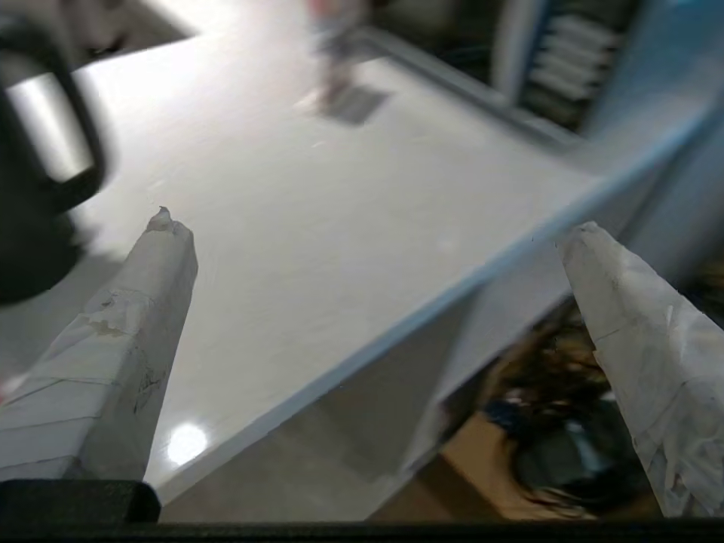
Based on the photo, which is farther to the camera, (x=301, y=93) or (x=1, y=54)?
(x=301, y=93)

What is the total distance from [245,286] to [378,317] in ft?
0.42

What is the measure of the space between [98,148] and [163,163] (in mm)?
175

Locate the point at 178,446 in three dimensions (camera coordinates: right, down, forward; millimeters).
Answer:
(-135, 129, 349)

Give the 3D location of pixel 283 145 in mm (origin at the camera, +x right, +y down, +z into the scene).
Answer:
(-98, -155, 596)

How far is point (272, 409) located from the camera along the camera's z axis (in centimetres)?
38.1

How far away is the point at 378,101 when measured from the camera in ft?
2.27

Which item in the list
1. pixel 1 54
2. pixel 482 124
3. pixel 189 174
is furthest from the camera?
pixel 482 124

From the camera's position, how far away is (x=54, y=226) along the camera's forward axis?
1.318 feet

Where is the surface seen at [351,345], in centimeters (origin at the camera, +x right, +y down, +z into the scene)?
(-1.0, 6.5, 43.2)

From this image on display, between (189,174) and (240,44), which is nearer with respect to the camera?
(189,174)

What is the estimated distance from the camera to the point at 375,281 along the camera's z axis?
1.577 ft

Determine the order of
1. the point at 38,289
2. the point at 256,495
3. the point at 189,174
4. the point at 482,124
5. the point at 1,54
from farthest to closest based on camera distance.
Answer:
1. the point at 256,495
2. the point at 482,124
3. the point at 189,174
4. the point at 38,289
5. the point at 1,54

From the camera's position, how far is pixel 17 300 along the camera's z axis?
0.41 m

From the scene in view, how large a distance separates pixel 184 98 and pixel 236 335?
0.38m

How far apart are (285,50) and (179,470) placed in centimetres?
63.4

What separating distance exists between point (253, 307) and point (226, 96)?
35.1 cm

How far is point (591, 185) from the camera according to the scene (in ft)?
2.11

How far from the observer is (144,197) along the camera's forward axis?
506mm

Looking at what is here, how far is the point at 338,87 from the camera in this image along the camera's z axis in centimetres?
67.6

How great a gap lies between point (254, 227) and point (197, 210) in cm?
6.4

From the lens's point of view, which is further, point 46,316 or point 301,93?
point 301,93

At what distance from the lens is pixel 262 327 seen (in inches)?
16.76
